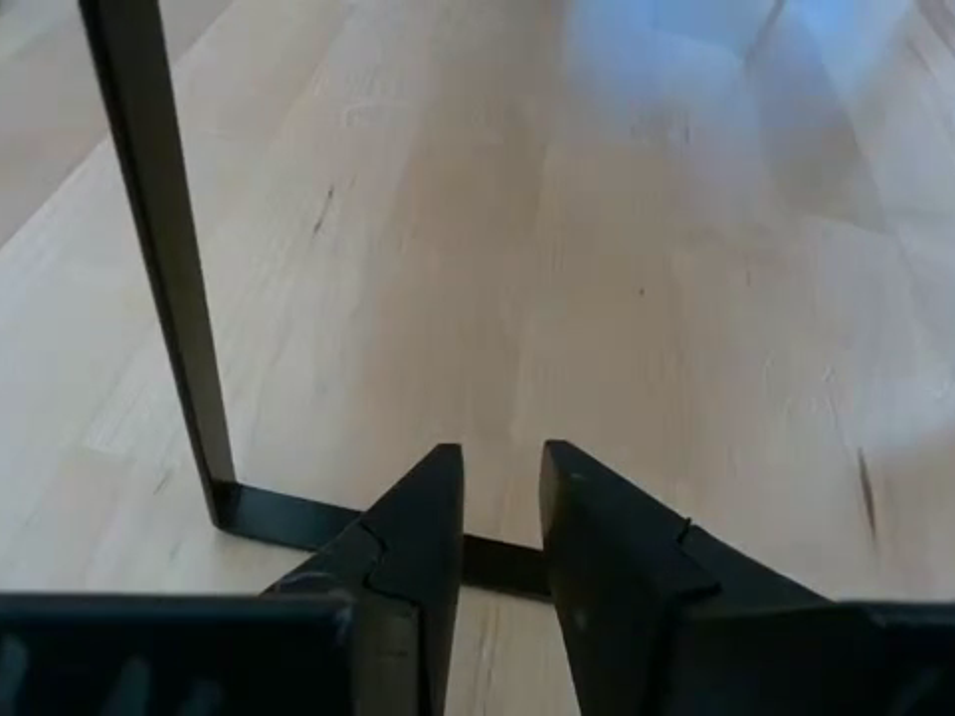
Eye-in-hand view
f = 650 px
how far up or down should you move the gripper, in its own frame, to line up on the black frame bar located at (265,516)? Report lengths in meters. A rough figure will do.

Down: 0.02m.

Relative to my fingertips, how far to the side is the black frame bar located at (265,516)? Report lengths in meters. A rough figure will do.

Left: 0.05m.

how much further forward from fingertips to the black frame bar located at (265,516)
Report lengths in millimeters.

About 22mm.

